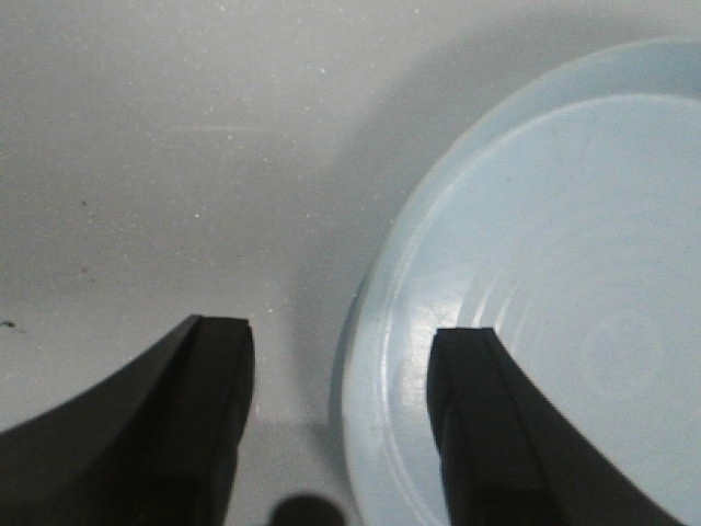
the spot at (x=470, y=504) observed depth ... 3in
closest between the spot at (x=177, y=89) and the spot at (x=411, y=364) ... The spot at (x=177, y=89)
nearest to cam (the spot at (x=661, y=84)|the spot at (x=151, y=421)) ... The spot at (x=151, y=421)
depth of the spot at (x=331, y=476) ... 6in
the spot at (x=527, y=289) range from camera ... 7in
